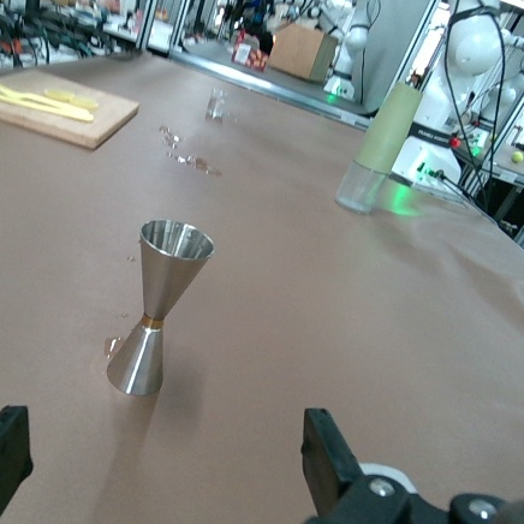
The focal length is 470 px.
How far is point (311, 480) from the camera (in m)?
0.14
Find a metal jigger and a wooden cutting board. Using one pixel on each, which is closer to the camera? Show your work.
Metal jigger: at (136, 358), depth: about 31.9 cm
Wooden cutting board: at (117, 109), depth: about 90.7 cm
Depths: 31.9 < 90.7
Closer: metal jigger
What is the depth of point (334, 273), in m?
0.60
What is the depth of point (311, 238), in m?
0.68
